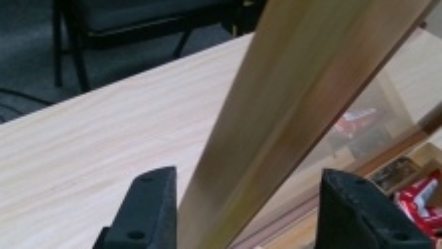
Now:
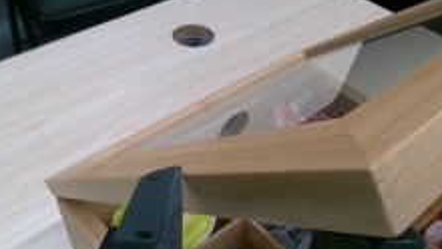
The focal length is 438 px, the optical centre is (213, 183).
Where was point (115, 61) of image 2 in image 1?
[188, 108]
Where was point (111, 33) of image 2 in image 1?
[181, 73]
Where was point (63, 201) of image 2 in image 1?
out of view
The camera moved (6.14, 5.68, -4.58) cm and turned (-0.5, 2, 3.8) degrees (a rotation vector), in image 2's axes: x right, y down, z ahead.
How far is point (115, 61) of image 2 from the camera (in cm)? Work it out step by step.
Same point in image 1: (188, 108)
Lens distortion: small
Corrected for the turn = (188, 108) rotated by (0.5, -2, -3.8) degrees = (168, 106)
Disparity in x = 168 - 115 = 53 px
Pixels from centre = 168 - 213 = -45 px
Depth = (focal length * move right - pixels from centre * move ahead) / disparity = (438 * 6.14 - (-45) * (-4.58)) / 53 = (2689.32 - 206.1) / 53 = 2483.22 / 53 = 46.9 cm
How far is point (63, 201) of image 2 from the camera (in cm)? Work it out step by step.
Same point in image 1: out of view, so can't triangulate
Depth ≈ 25.5 cm
